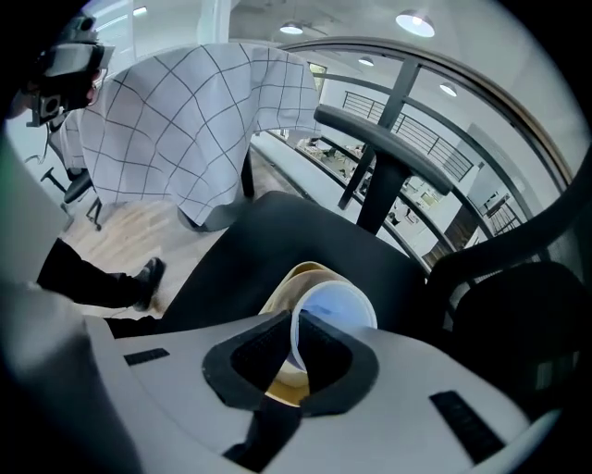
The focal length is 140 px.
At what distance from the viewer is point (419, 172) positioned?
6.15 inches

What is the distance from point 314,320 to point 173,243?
928mm

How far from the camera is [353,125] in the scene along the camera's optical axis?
15.5cm

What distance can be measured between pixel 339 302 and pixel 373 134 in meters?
0.222

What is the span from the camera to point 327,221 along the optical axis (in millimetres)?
286

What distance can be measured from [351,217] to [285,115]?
2.246 feet

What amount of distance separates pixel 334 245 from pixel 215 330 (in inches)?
9.24

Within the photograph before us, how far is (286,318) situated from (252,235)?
183 millimetres

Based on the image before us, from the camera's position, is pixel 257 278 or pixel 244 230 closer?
pixel 257 278

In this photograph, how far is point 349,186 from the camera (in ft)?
2.688

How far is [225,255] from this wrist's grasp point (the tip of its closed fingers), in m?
0.168

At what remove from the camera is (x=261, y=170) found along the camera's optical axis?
1.088 m

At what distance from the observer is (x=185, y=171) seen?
27.2cm

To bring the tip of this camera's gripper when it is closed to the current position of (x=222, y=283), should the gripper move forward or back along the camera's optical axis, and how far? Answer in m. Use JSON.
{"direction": "forward", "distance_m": 0.095}

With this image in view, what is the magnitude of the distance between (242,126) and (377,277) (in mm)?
419

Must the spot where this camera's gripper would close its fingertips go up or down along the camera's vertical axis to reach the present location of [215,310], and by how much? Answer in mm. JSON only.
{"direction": "down", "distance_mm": 52}

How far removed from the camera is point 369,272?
246mm

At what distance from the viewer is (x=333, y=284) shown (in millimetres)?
112

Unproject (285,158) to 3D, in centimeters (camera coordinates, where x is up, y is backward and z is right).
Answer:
(74.5, -113.9, -10.6)

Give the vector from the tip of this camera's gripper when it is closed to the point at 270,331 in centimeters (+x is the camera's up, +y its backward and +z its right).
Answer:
(-0.5, 2.7, -1.0)

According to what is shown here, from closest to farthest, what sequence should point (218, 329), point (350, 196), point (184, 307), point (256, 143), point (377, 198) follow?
point (218, 329)
point (184, 307)
point (377, 198)
point (350, 196)
point (256, 143)

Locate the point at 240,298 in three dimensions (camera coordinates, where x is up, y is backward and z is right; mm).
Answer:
(-87, -196, -86)

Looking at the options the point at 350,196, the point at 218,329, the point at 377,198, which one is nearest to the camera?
the point at 218,329

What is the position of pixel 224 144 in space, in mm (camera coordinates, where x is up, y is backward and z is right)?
(228, -266, -171)

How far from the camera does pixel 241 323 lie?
0.077 meters

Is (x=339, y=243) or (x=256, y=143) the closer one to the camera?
(x=339, y=243)

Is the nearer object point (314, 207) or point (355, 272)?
point (355, 272)
